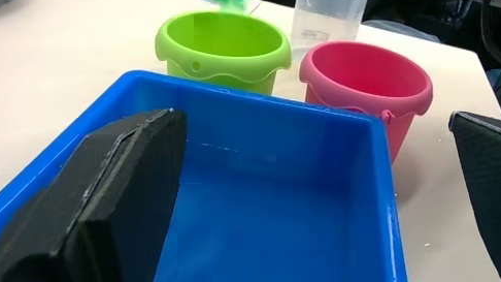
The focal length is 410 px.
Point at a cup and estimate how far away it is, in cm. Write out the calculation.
Pixel: (329, 9)
Edge pixels: (293, 16), (358, 25)
Apparent span = sqrt((358 - 293)^2 + (25 - 16)^2) = 66 px
Actual span ≈ 9.4 cm
Distance from the camera = focal length * actual span / apparent span = 410 * 9.4 / 66 = 58.4 cm
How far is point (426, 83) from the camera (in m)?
0.36
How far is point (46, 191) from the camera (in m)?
0.06
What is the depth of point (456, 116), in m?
0.10
